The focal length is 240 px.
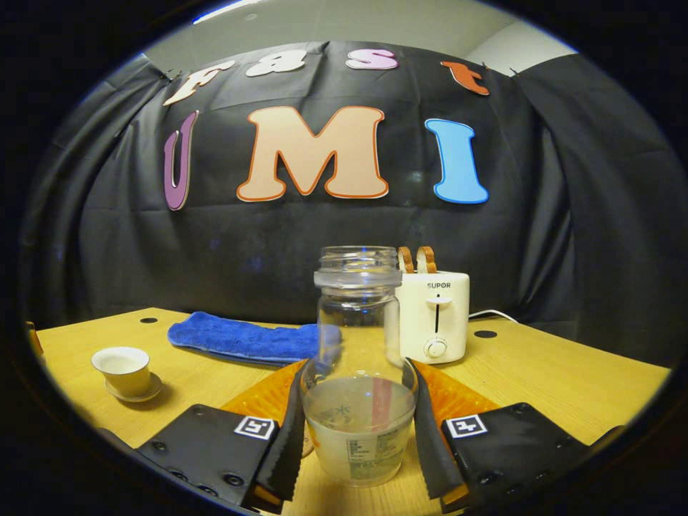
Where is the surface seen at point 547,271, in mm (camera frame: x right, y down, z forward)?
(645, 42, 510)

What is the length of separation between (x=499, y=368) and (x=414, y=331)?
174 mm

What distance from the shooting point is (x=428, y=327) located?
0.974 feet

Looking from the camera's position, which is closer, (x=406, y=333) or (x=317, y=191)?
(x=406, y=333)

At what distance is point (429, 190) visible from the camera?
503mm

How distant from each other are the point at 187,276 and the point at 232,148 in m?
0.417

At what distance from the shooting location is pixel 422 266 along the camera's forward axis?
1.350ft

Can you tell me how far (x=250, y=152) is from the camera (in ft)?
1.596

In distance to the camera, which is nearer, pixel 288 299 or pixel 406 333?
pixel 406 333

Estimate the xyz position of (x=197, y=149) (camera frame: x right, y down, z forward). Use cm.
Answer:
(-44.1, -36.4, 49.7)

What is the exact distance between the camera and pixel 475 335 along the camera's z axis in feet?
1.433

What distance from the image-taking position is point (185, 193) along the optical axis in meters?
0.440

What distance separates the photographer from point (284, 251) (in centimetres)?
50.9

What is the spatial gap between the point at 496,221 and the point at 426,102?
458 mm

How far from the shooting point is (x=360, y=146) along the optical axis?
48.7cm

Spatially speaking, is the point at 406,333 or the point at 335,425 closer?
the point at 335,425

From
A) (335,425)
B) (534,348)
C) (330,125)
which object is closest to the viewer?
(335,425)

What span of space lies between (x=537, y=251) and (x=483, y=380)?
20.90 inches

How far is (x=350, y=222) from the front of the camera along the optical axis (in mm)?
501

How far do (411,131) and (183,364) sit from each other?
2.501ft

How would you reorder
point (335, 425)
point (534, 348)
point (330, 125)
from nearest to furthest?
1. point (335, 425)
2. point (534, 348)
3. point (330, 125)

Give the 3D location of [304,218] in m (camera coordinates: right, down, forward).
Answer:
(-0.089, -0.100, 0.499)

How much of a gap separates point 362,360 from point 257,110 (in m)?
0.685
